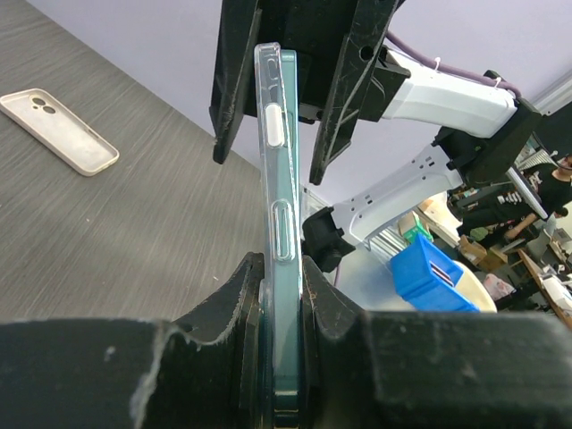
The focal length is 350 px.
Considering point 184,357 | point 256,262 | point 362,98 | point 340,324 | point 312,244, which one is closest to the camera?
point 184,357

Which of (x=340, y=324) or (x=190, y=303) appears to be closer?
(x=340, y=324)

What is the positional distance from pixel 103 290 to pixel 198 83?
1.639 feet

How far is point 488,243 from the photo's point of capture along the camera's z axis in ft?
14.298

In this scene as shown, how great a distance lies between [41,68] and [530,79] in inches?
35.62

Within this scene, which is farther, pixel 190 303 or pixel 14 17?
pixel 14 17

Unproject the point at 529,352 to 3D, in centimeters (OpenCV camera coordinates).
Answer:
(2.2, 1.3, 3.2)

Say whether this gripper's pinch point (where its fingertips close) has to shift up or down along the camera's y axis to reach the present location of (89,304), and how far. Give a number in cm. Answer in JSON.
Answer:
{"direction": "down", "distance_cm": 8.0}

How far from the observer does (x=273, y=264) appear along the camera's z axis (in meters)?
0.099

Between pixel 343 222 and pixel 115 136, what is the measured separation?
15.70 inches

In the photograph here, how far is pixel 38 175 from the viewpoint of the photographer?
44.2 centimetres

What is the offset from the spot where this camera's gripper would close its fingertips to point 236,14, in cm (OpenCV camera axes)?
(-2.5, -13.0, 4.3)

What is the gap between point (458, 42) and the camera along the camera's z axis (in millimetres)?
676

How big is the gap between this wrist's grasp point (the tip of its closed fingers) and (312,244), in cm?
43.6

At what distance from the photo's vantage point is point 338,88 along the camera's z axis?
193 millimetres

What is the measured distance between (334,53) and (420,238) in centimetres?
78.9

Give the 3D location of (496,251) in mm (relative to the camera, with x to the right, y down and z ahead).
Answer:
(2538, 426, 4213)

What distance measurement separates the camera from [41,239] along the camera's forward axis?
0.397 meters

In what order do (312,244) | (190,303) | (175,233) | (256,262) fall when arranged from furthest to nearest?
1. (312,244)
2. (175,233)
3. (190,303)
4. (256,262)

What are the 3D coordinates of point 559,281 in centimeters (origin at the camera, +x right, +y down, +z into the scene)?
(206.3, 48.9, 262.1)

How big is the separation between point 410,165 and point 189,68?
0.493 meters

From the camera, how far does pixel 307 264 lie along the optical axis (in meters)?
0.127

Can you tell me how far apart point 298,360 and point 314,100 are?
20.0 cm

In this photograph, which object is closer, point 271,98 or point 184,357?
point 184,357

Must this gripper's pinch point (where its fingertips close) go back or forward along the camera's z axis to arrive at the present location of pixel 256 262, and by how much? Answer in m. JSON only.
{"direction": "back", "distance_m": 0.022}

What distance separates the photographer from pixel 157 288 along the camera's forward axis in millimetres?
459

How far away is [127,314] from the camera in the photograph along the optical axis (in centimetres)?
41.1
